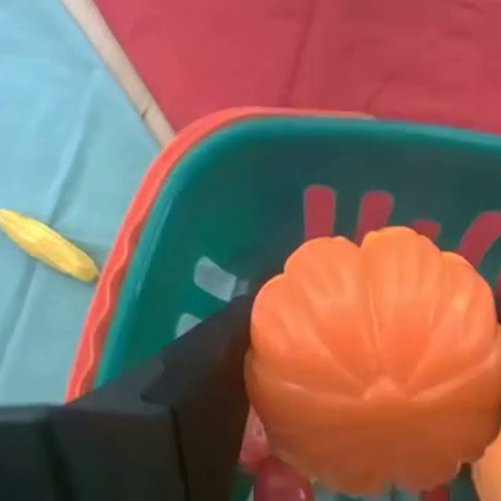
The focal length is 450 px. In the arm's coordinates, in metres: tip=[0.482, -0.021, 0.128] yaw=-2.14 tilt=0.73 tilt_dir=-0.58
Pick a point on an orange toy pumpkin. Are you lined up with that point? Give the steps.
Orange toy pumpkin: pixel (369, 358)
Going straight down, the gripper lands at: (360, 325)
Error right in the picture ~ -0.002 m
Error up in the picture ~ -0.012 m
Picture right, in the arm's axes = (cos(yaw), sin(yaw)) = (cos(-2.14), sin(-2.14)) = (-0.539, -0.842)
Picture up, in the arm's axes = (-sin(yaw), cos(yaw)) = (0.842, -0.539)
Move = error right * picture right + error up * picture up = -0.002 * (-0.539, -0.842) + (-0.012) * (0.842, -0.539) = (-0.009, 0.008) m
Goal = tip + move = (0.482, -0.021) + (-0.009, 0.008) = (0.473, -0.013) m
Length of the move = sqrt((-0.009)**2 + 0.008**2) = 0.012 m
Lined up (within 0.02 m)? 0.012 < 0.02, so yes
